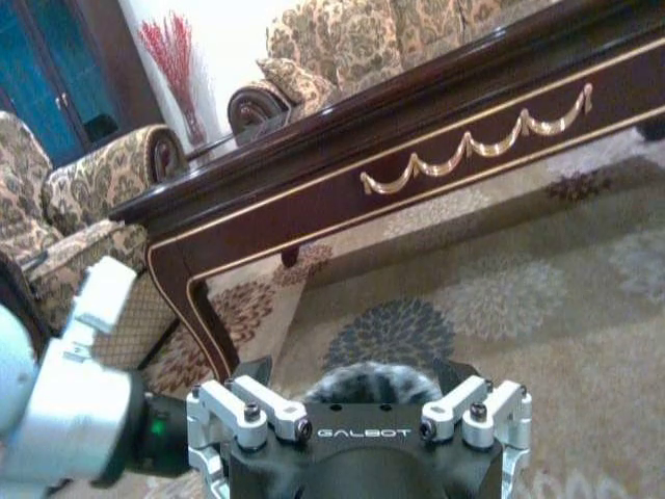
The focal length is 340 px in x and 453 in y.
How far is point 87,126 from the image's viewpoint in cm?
272.9

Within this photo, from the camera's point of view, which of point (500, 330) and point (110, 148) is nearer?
point (500, 330)

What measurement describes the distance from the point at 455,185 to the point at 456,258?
45.9 centimetres

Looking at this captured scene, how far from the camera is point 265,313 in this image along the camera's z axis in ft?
4.418

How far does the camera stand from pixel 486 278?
3.263 feet

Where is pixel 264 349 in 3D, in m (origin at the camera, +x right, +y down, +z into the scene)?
(-0.246, 0.242, 1.148)

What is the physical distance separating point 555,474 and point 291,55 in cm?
227.6

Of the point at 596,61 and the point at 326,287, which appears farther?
the point at 326,287

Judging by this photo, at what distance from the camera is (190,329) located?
0.947 meters

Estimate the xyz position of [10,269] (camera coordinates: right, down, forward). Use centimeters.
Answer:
(-89.1, 3.1, 91.5)

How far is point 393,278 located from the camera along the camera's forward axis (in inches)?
46.92

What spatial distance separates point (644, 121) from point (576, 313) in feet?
1.063

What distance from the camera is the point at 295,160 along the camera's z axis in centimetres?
75.3

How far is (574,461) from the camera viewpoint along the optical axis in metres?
0.550

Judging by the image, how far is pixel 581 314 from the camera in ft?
2.515

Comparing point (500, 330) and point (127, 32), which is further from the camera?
point (127, 32)

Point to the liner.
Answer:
(378, 384)

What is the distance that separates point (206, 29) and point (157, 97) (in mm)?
638
